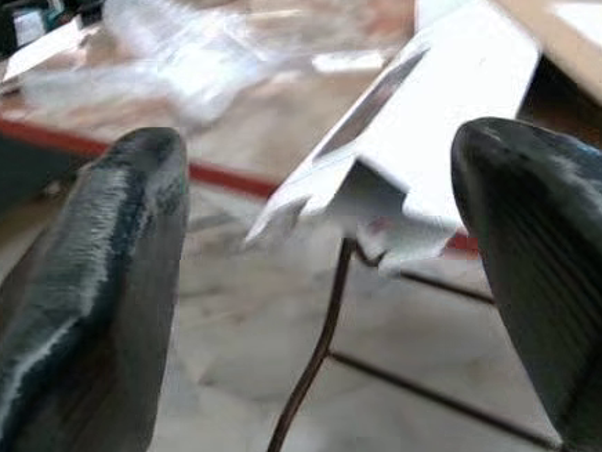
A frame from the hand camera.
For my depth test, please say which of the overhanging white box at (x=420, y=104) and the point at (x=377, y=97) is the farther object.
point at (x=377, y=97)
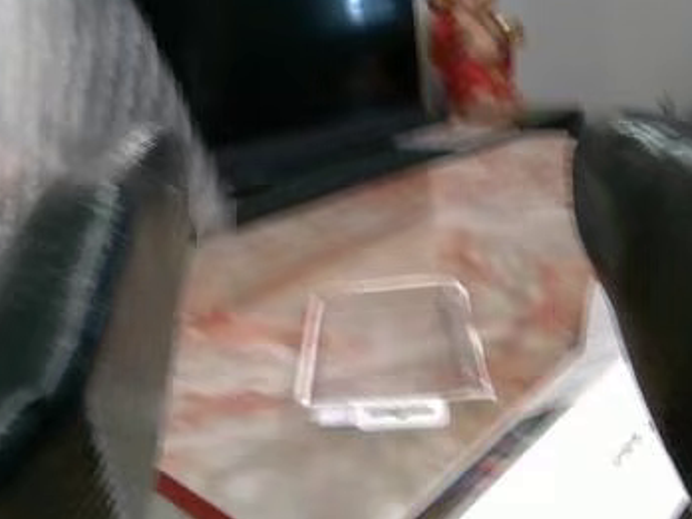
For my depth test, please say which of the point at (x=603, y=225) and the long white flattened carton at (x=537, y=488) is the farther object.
long white flattened carton at (x=537, y=488)
